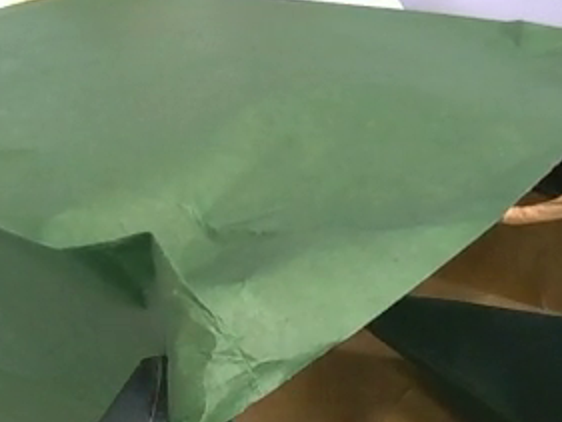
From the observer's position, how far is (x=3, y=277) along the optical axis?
0.14m

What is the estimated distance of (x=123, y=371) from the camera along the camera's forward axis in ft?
0.45

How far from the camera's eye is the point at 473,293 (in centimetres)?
28.8

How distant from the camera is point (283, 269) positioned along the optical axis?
127 mm

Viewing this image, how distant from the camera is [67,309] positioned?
137 mm

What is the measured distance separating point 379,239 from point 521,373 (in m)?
0.14

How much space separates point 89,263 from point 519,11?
69.1 centimetres

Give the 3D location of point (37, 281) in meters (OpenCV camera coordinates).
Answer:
(-0.045, 0.013, 0.139)

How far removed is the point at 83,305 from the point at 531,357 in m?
0.17

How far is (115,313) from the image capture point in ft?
0.43

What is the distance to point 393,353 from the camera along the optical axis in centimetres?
27.2

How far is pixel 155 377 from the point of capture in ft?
0.41

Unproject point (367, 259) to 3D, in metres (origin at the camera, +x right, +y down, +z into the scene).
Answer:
(0.014, 0.008, 0.137)

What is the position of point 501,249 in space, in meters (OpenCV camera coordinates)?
(0.075, 0.014, 0.283)

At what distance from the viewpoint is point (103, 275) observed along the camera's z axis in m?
0.13
